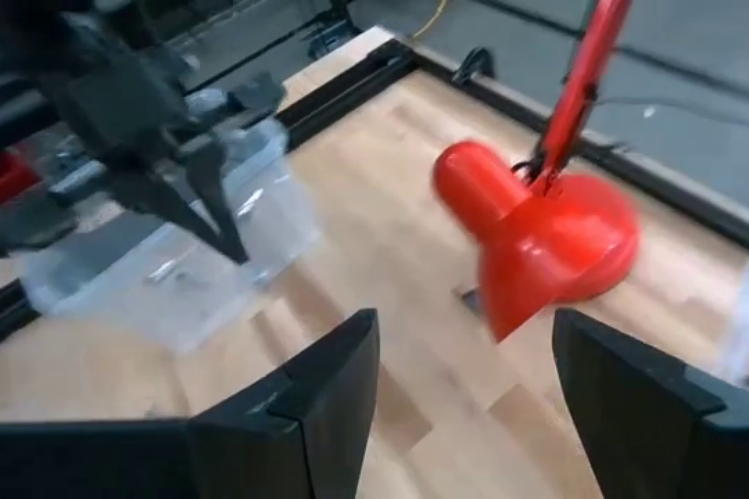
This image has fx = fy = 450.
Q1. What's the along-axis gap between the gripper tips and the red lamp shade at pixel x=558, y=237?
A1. 17 centimetres.

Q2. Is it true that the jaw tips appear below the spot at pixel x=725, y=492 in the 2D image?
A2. No.

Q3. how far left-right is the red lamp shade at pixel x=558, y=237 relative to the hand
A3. 7 centimetres right.

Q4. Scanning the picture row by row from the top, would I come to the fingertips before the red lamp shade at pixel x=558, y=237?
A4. No.

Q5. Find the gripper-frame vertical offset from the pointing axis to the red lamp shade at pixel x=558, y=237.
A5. 4 centimetres down.

